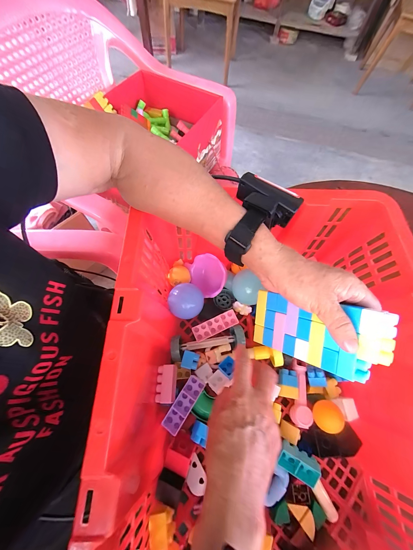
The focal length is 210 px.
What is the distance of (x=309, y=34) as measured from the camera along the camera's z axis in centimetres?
161.5

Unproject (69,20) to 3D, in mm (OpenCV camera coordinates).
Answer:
(-313, -581, 485)

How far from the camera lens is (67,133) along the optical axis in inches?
7.40

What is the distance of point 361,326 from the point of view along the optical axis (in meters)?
0.20

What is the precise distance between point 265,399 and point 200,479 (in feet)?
0.54

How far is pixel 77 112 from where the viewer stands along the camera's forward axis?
19.7cm

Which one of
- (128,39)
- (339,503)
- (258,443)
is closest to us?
(258,443)

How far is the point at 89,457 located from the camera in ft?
0.56

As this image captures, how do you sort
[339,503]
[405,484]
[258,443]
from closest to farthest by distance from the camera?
[258,443] < [405,484] < [339,503]

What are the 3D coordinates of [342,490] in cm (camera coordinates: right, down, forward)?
(18.2, 28.8, 28.4)

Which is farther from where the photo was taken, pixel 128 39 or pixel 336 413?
pixel 128 39

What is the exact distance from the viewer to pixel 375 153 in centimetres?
140.4

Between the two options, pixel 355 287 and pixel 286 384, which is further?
pixel 286 384

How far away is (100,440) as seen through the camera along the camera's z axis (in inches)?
6.85

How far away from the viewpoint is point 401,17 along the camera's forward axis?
1.19m

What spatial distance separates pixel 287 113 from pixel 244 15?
1.04 meters

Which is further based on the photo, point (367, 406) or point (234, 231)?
point (367, 406)

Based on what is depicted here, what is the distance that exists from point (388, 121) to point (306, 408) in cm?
190.9

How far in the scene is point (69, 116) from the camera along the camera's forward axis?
0.19 metres

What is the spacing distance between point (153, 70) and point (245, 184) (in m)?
0.63

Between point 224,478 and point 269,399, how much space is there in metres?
0.08

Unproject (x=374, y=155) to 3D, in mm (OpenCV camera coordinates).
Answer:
(1114, -796, 1412)

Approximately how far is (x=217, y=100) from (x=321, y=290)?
0.60 m
